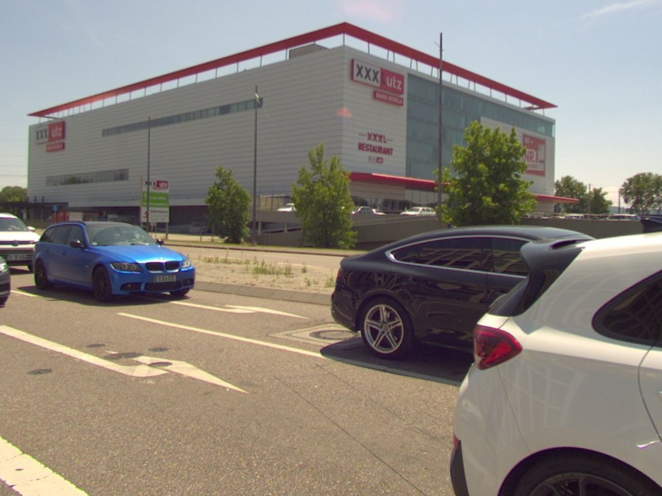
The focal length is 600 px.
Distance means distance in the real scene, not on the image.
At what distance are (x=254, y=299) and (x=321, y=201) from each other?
32137 millimetres

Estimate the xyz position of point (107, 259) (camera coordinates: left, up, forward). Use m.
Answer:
(3.99, -0.20, 10.59)

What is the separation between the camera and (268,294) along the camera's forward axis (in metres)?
11.4

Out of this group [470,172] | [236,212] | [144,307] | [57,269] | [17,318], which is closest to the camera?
[17,318]

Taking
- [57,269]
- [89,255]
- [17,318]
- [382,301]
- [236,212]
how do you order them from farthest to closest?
[236,212], [57,269], [89,255], [17,318], [382,301]

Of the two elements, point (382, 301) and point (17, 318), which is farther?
point (17, 318)

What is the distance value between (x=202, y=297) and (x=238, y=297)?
0.69m

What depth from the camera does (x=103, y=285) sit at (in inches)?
416

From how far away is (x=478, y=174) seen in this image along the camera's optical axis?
112 feet

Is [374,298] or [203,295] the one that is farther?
[203,295]

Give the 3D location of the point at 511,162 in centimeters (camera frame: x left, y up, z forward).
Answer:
(-1026, 478, 3421)

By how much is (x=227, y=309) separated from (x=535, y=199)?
27.5 meters

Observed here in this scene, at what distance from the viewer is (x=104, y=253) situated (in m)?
10.8

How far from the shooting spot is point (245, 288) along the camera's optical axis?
11.9 m

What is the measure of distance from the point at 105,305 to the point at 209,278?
367 cm

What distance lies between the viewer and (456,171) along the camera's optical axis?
36.5 meters

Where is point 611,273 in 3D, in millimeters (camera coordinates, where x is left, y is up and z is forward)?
(-1033, -89, 2245)

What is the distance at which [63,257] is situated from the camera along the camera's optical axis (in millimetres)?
11464

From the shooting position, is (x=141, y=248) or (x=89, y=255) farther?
(x=141, y=248)

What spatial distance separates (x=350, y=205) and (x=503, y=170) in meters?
13.3

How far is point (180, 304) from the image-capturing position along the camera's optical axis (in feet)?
34.2

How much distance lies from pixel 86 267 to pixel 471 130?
94.3 feet

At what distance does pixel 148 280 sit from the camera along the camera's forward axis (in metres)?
10.7
